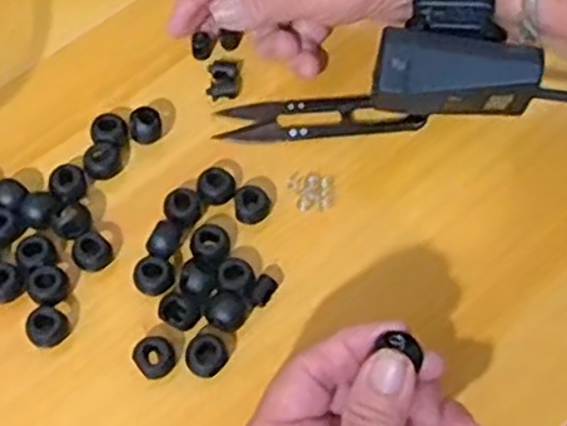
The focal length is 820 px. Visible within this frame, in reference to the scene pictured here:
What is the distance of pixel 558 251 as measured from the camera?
36.8cm

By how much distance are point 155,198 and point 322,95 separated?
3.78 inches

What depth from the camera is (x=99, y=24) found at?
41.9cm

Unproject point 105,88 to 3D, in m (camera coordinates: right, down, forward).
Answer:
(-0.088, -0.062, 0.403)

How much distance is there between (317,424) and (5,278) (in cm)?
14.8

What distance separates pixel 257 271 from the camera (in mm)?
362

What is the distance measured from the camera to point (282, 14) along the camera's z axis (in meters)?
0.378

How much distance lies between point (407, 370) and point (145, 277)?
0.127 meters

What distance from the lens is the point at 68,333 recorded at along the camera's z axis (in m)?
0.343

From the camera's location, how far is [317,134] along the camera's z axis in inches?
15.44

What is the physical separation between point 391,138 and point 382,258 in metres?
0.062

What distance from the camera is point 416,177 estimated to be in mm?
383

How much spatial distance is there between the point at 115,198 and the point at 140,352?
0.257 ft

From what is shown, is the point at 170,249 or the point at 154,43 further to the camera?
the point at 154,43

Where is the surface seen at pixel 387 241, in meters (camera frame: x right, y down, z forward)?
(0.046, 0.013, 0.369)

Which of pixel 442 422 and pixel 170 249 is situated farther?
pixel 170 249

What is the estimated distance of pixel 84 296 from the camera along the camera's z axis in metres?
0.355

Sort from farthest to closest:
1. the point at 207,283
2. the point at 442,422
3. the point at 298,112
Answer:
the point at 298,112
the point at 207,283
the point at 442,422

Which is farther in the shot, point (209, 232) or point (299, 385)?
point (209, 232)

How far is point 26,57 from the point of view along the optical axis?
1.349 ft

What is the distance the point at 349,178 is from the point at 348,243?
0.033 metres

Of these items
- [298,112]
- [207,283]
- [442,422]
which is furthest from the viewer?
[298,112]

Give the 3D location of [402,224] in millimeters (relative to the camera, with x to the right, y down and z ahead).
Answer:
(53, 5, 372)
